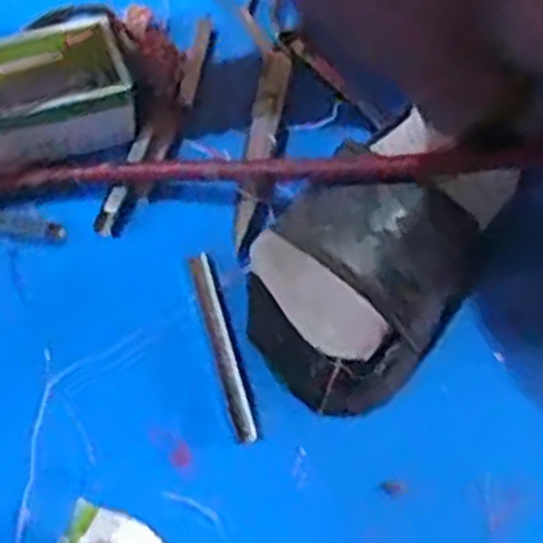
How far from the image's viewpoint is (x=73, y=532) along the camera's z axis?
1.309 feet

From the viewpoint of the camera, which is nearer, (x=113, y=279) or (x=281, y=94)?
(x=113, y=279)

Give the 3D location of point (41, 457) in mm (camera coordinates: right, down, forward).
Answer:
(-112, 89, 432)

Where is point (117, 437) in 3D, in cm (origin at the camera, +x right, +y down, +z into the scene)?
(-7.6, 8.1, 44.0)

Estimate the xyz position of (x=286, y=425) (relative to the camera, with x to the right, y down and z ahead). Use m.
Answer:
(0.007, 0.076, 0.445)

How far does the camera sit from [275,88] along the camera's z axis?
1.783 ft

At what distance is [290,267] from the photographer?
464mm

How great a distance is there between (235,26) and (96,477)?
311mm

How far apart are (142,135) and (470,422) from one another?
0.251 meters

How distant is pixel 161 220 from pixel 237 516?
175mm

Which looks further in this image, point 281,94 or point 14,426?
point 281,94

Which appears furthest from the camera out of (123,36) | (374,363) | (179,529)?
(123,36)

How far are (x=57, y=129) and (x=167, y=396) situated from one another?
0.556 ft

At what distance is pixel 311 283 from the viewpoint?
458mm

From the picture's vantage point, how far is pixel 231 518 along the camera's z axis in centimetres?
42.4

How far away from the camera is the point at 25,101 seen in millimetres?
486

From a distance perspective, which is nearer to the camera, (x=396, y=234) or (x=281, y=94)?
(x=396, y=234)

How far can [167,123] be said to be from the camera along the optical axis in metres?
0.533

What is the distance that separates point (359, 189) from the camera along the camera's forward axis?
18.42 inches

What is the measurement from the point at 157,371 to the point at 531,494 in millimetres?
197

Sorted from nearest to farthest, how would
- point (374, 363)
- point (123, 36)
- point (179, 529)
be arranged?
point (179, 529)
point (374, 363)
point (123, 36)

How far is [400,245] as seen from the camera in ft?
1.495

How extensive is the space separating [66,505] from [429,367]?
7.67 inches
